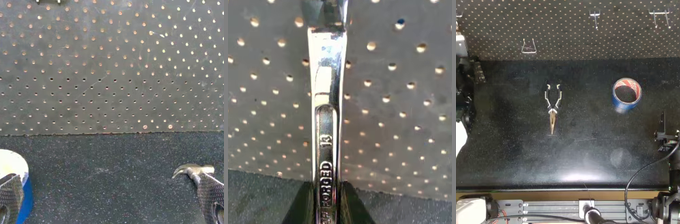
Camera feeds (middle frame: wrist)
I want to know how far the pegboard near (449, 93) is from the camera. Use millimetres. Digits only. 139
Measured from the camera, is the surface at (362, 76) farther than the surface at (414, 17)? (yes/no) Yes
Where along the depth axis is the surface at (243, 83), counting from the camera in millimetres? Digits only. 155
How far apart, point to point, are the pegboard near (449, 93) and the surface at (229, 90) in millimetres? Digits only. 152
I want to know how far the surface at (299, 217) is from the surface at (352, 111). Use millimetres. Digits only. 102
which one is more distant the surface at (299, 217) or the surface at (404, 131) surface at (404, 131)
the depth at the surface at (229, 90) in millimetres? Digits only. 163
Find the depth of the surface at (352, 111). Use millimetres. Digits only. 162
